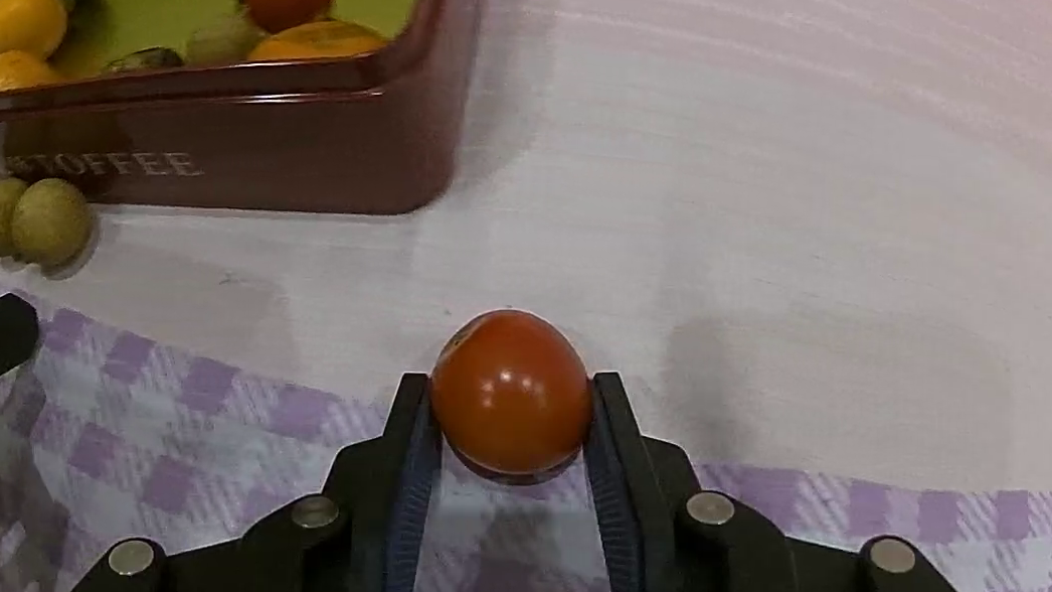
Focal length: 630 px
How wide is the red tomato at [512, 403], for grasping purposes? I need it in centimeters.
Just about 2.9 centimeters.

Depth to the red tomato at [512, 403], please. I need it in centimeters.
About 10.4 centimeters from the camera.

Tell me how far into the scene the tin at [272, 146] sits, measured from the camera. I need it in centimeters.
About 13.2 centimeters.

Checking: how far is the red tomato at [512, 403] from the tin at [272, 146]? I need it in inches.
Roughly 3.1 inches in a straight line.

